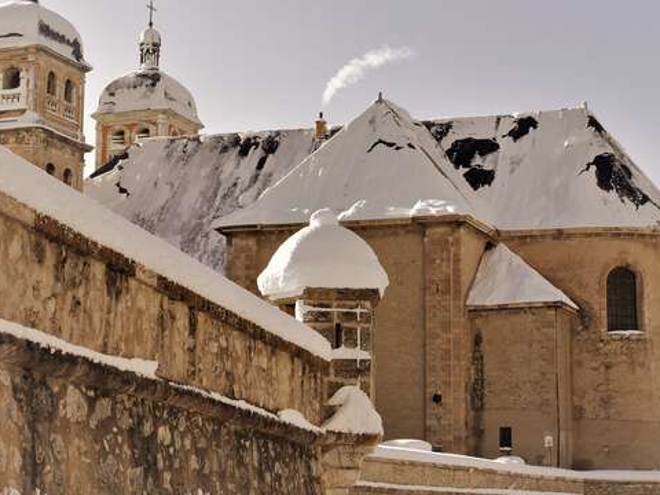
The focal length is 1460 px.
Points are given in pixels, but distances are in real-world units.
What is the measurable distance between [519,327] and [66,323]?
90.9ft

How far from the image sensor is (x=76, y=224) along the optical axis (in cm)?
651

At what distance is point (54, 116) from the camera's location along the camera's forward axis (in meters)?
44.1

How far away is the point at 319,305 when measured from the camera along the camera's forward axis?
12.9 meters

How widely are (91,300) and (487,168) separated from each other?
3184cm

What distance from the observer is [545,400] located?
33.2 metres

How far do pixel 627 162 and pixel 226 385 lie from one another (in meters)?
30.1

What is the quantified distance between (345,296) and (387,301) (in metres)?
20.5

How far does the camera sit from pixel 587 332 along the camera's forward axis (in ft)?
116

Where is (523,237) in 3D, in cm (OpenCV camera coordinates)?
(478, -26, 3605)

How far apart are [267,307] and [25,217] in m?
4.17

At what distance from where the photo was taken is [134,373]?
713 centimetres

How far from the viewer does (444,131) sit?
128 ft

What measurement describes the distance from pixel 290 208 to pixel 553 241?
21.6 ft

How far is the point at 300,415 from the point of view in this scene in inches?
434

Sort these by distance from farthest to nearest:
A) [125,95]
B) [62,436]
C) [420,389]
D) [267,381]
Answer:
[125,95] → [420,389] → [267,381] → [62,436]

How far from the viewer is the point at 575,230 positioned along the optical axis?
35552 millimetres

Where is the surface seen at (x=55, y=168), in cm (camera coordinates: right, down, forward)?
(-805, -232, 4312)

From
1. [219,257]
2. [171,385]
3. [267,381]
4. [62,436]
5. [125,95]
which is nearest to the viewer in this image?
[62,436]

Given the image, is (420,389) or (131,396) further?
(420,389)

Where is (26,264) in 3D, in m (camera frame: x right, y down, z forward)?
(-1.26, 0.07, 6.11)

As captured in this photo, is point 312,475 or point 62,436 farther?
point 312,475

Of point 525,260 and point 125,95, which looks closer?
point 525,260
